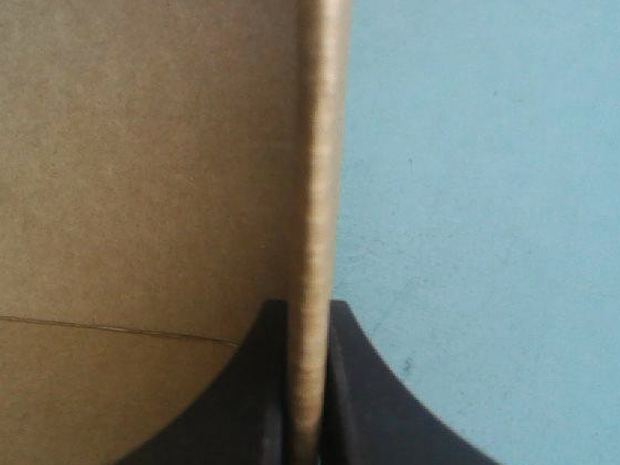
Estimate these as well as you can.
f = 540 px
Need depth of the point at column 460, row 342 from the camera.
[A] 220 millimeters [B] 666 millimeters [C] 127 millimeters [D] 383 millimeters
[D] 383 millimeters
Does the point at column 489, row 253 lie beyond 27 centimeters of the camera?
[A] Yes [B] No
[A] Yes
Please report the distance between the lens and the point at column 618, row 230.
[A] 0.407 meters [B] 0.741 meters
[A] 0.407 meters
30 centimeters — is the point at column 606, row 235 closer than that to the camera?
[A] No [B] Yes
[A] No
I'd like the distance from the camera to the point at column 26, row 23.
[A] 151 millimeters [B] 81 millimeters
[A] 151 millimeters
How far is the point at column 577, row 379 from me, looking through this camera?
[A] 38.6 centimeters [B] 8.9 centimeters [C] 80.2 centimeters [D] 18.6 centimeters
[A] 38.6 centimeters
